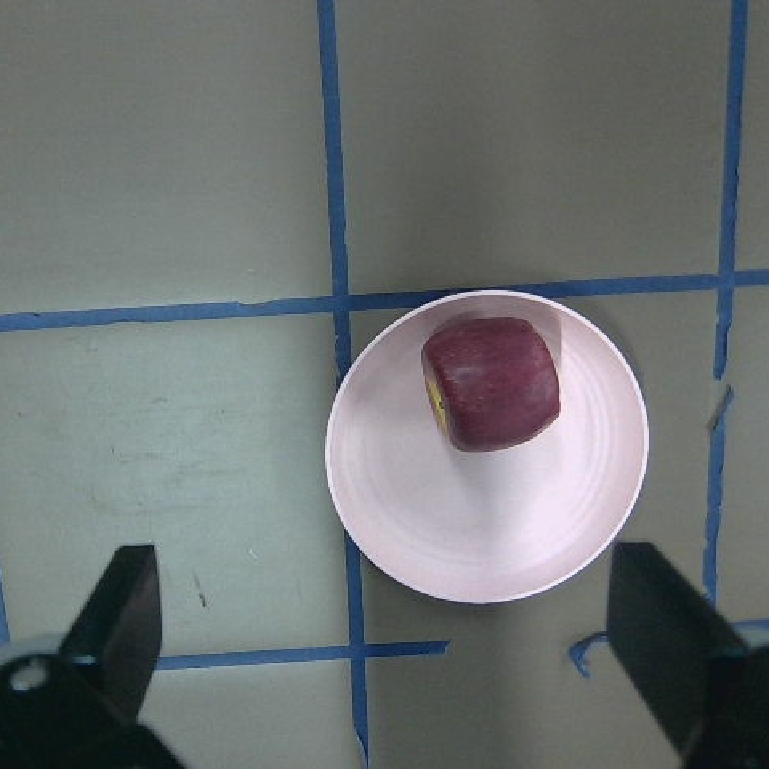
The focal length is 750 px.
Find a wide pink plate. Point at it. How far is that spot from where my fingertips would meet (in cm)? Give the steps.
Where the fingertips would meet: at (382, 563), depth ≈ 15.9 cm
Wide pink plate: at (492, 527), depth ≈ 48.5 cm
Ahead = object depth − fingertip depth = 48.5 − 15.9 = 32.6 cm
Right of the fingertips ≈ 9.5 cm
Down from the fingertips ≈ 5.6 cm
Distance = √(ahead² + right² + down²) = √(32.6² + 9.5² + 5.6²) = 34.4 cm
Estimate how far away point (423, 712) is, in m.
0.52
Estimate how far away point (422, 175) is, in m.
0.45
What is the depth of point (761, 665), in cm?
10.1
